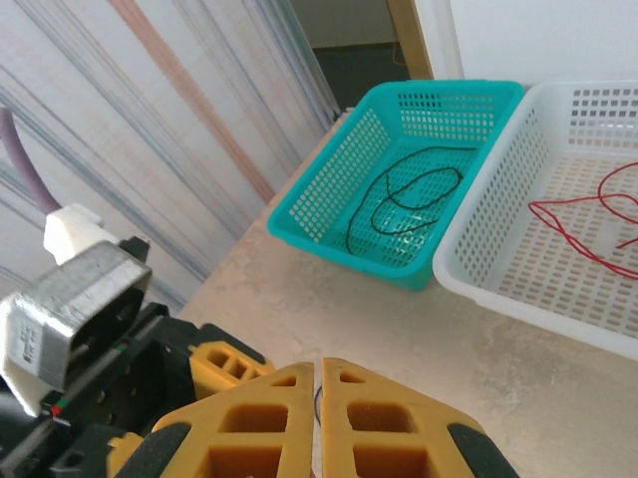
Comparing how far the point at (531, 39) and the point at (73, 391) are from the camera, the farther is the point at (531, 39).
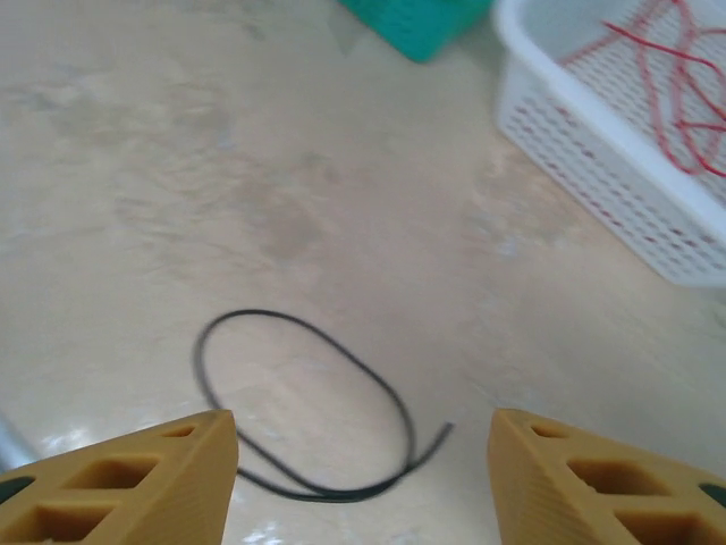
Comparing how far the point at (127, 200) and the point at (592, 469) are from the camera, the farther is the point at (127, 200).
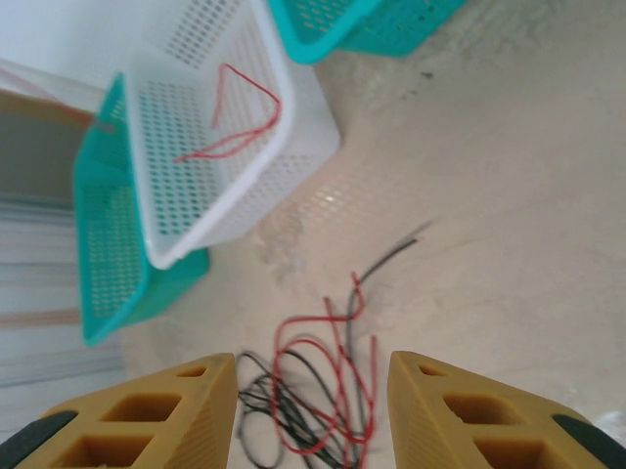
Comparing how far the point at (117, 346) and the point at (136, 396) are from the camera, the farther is the point at (117, 346).
